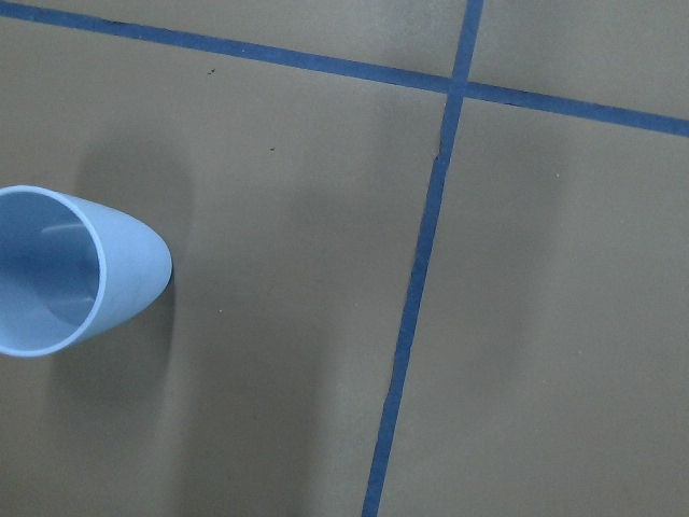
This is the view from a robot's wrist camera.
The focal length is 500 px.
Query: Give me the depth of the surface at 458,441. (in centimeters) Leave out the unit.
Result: 32.2
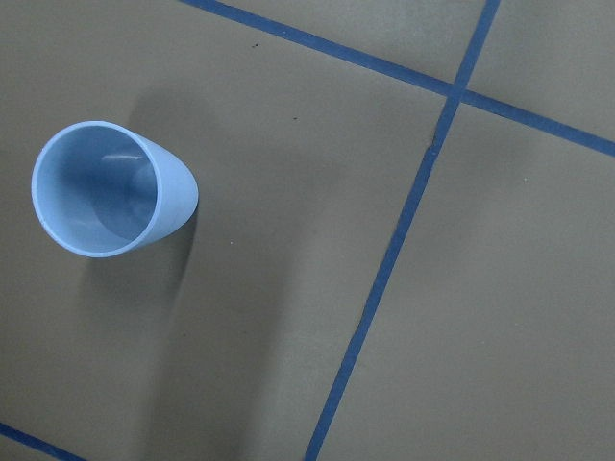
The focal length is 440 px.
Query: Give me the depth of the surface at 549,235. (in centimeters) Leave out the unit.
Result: 34.0
